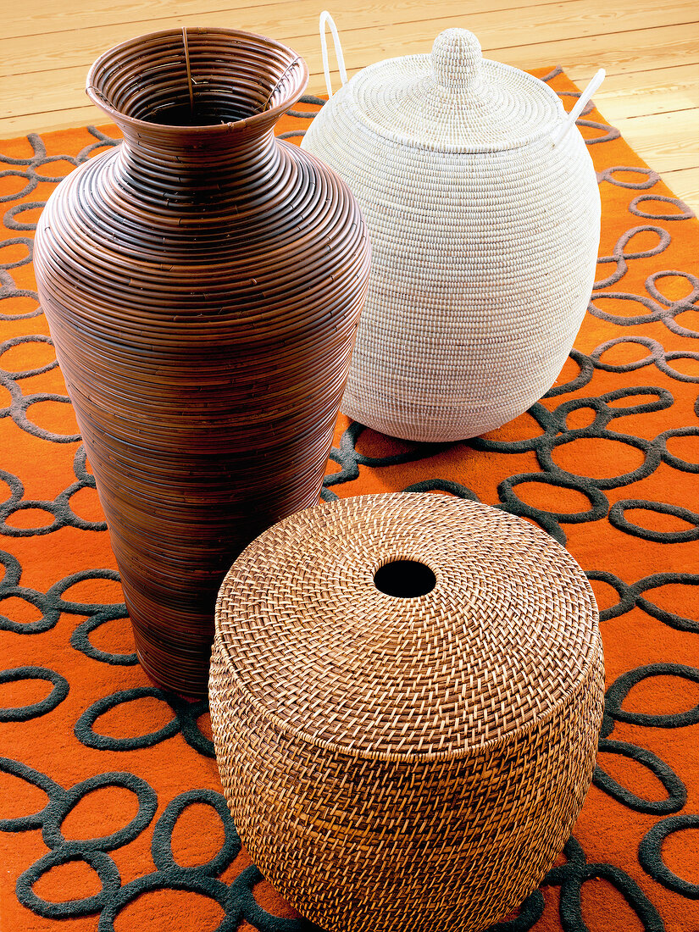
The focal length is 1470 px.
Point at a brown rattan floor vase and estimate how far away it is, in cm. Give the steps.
Location: (198, 322)
Endpoints: (189, 690), (208, 28)
Apparent span = √((208 − 189)² + (690 − 28)²) = 662 px
Physical span ≈ 71.6 cm
Distance from the camera = focal length × physical span ÷ apparent span = 1470 × 71.6 ÷ 662 = 159.0 cm
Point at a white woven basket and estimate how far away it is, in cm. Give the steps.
Location: (463, 234)
Endpoints: (451, 29), (469, 435)
Apparent span = √((469 − 451)² + (435 − 29)²) = 406 px
Physical span ≈ 56.8 cm
Distance from the camera = focal length × physical span ÷ apparent span = 1470 × 56.8 ÷ 406 = 205.7 cm
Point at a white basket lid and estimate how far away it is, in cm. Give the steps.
Location: (452, 100)
Endpoints: (338, 92), (564, 111)
Apparent span = √((564 − 338)² + (111 − 92)²) = 227 px
Physical span ≈ 31.7 cm
Distance from the camera = focal length × physical span ÷ apparent span = 1470 × 31.7 ÷ 227 = 205.3 cm
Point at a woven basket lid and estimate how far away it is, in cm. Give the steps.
Location: (412, 639)
Endpoints: (216, 624), (596, 627)
Apparent span = √((596 − 216)² + (627 − 624)²) = 380 px
Physical span ≈ 39.6 cm
Distance from the camera = focal length × physical span ÷ apparent span = 1470 × 39.6 ÷ 380 = 153.2 cm
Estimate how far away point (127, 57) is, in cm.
161.1
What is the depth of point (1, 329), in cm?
252.9
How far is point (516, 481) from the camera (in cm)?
224.4
